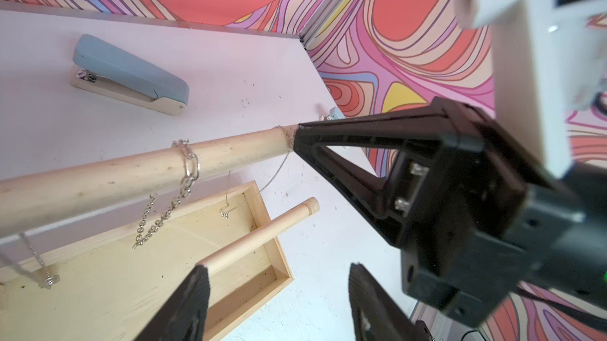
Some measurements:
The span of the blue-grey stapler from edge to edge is 3 inches.
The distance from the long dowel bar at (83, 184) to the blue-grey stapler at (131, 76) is 12 inches.
